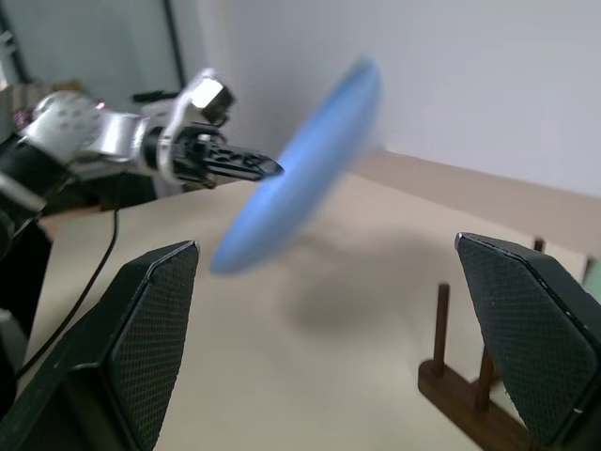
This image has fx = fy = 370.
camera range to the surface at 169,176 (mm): 385
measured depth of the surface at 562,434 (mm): 64
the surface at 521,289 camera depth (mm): 73
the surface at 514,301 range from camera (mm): 76
